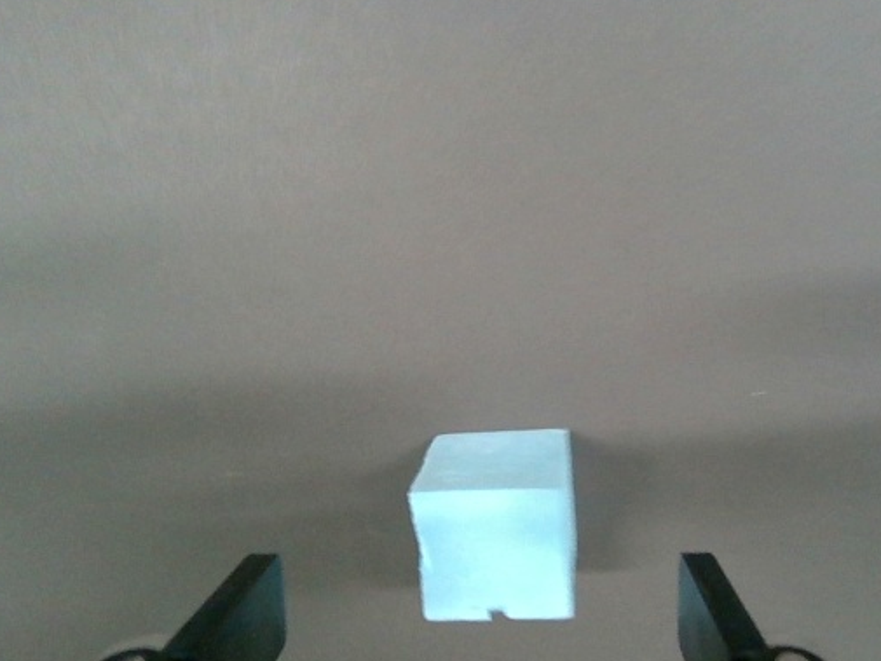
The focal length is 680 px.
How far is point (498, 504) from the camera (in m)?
0.260
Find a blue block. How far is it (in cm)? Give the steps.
Pixel: (492, 524)
Edge pixels: (488, 433), (497, 615)
Size in pixels = sqrt((497 - 488)^2 + (615 - 433)^2) = 182 px
True size: about 7.7 cm
Distance from the camera = focal length * true size / size in pixels = 680 * 7.7 / 182 = 28.8 cm
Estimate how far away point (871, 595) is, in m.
0.327
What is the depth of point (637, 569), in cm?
32.9
